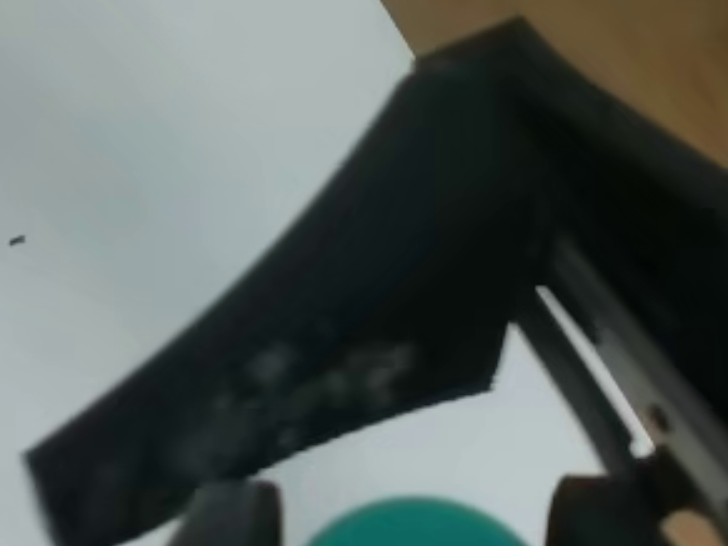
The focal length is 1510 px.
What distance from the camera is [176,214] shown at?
1.820ft

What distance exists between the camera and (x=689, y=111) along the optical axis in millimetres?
3338

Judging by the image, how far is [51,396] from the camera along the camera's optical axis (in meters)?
0.47

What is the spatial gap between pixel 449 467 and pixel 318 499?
0.290 feet

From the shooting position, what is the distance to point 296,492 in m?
0.54

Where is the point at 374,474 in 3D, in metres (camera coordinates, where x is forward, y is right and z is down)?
(0.576, 0.004, 0.076)

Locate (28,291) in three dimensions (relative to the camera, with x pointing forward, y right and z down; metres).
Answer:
(0.481, -0.106, 0.006)

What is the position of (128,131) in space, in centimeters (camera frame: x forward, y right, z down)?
(55.5, -8.6, -5.2)

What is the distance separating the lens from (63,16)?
21.85 inches

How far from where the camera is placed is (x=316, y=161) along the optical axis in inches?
25.32

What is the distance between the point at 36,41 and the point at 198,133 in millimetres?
77

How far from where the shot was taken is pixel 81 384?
0.48 m

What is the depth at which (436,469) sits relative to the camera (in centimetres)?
60.9

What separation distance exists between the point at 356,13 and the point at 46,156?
252mm

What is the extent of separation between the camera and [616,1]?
10.651 ft
